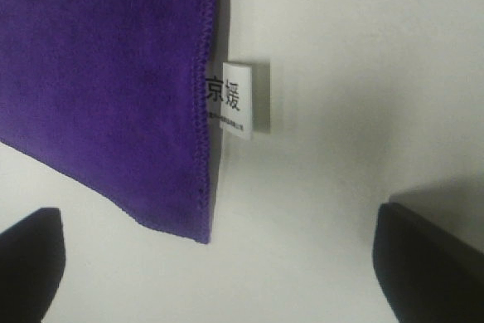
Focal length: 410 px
[request] Which half of the photo would a careless crop have to discard to lose the part of the towel at (81,38), left or right?
[reply] left
[request] Would you be wrong to say the towel at (81,38) is in neither the centre nor the right of the picture?
[reply] no
